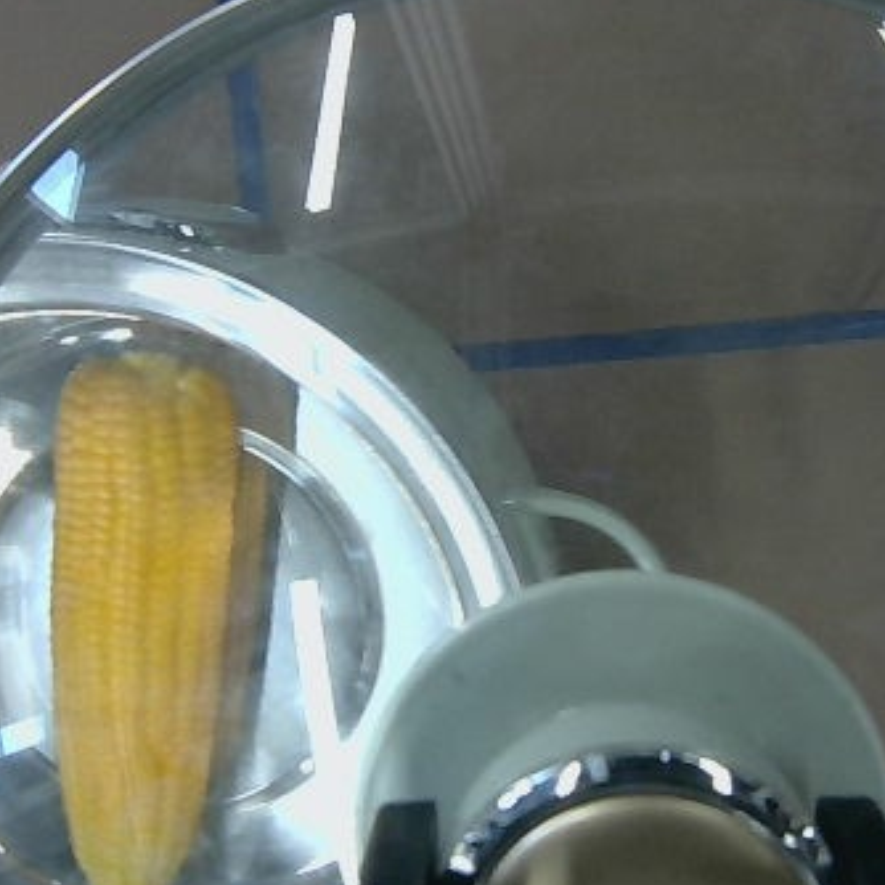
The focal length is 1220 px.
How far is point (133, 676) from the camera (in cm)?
29.6
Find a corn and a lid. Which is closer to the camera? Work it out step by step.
Corn: at (147, 441), depth ~ 28.3 cm
Lid: at (825, 274), depth ~ 42.2 cm
Depths: 28.3 < 42.2
Closer: corn
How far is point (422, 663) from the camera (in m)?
0.15
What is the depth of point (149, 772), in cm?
30.1
